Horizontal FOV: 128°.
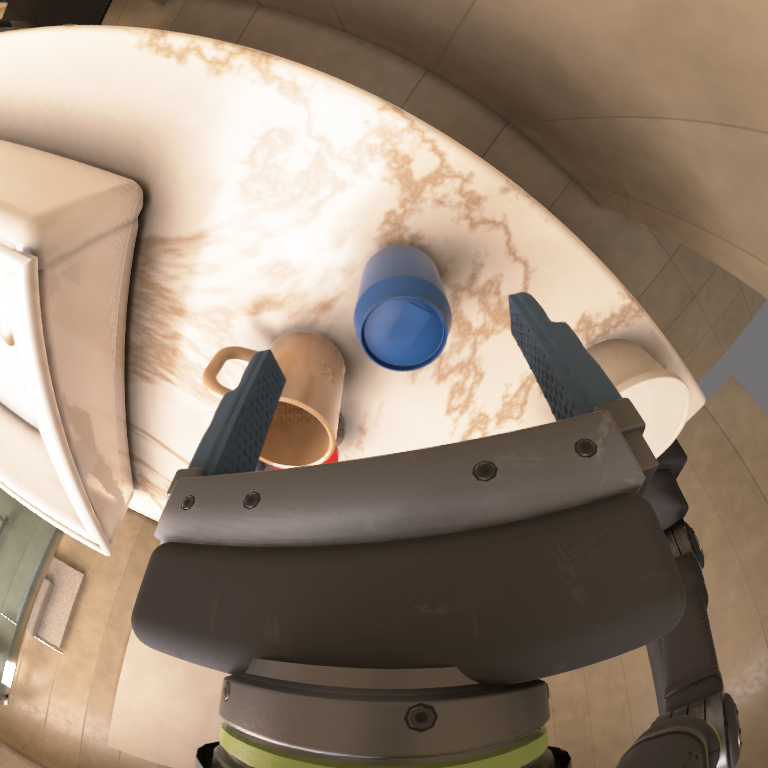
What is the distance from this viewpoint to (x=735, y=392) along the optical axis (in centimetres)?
133.5

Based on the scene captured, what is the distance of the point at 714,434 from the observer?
55.46 inches

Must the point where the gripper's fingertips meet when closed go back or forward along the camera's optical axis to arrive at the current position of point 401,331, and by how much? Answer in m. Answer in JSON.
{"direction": "forward", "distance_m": 0.025}

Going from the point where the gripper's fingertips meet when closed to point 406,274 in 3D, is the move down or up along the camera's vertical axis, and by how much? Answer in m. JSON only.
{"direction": "up", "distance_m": 0.038}

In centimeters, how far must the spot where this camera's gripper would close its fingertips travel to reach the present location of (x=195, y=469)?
9.7

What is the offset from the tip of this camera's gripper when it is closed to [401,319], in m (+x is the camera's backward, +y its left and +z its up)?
(-0.021, -0.007, 0.013)

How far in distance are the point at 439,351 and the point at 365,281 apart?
6.0 cm

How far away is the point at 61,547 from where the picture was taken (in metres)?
1.656

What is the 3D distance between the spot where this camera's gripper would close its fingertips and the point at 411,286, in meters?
0.036

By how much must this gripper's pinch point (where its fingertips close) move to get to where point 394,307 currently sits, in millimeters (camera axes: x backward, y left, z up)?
(-18, -3, 18)

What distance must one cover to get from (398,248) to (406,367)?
0.272 feet

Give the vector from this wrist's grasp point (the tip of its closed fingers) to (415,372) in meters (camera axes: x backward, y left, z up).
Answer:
(-0.152, -0.026, -0.010)

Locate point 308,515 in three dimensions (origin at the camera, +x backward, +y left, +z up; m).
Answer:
(-0.064, 0.015, -0.026)

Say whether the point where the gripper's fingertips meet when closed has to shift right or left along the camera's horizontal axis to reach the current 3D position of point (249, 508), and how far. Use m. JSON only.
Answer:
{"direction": "left", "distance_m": 0.032}

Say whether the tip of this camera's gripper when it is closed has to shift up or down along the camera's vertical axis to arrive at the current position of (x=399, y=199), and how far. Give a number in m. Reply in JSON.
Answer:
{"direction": "up", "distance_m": 0.106}

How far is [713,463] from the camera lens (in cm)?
135.2

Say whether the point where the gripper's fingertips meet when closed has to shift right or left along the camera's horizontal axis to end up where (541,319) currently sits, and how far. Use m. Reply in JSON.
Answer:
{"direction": "right", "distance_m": 0.056}

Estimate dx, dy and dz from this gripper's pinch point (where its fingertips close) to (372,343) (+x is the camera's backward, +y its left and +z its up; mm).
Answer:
(-32, 8, 2)

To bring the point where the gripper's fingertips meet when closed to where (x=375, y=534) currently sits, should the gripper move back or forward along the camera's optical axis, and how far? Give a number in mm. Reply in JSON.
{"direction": "back", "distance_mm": 96}

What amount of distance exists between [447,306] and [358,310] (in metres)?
0.048
